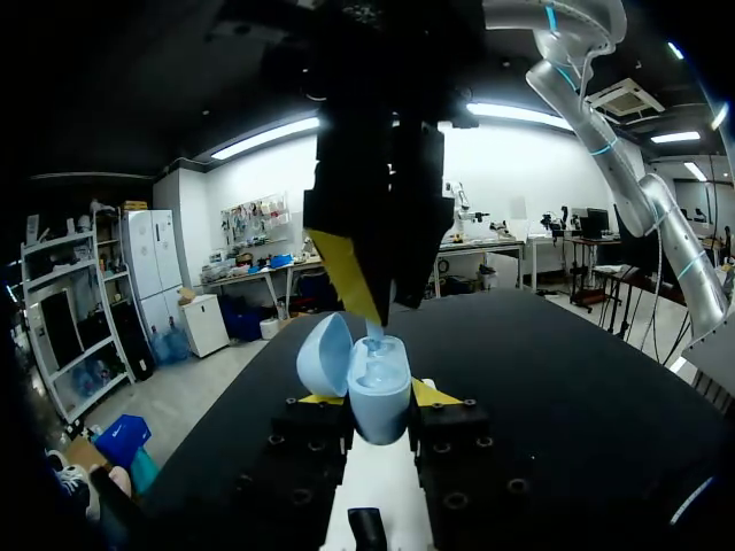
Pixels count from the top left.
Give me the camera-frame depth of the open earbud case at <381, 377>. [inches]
3.7 in.
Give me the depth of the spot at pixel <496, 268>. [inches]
111.5 in.
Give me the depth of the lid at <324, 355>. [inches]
3.6 in.
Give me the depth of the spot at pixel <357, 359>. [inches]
4.1 in.
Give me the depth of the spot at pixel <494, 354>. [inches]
13.9 in.
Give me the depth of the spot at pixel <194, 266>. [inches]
104.8 in.
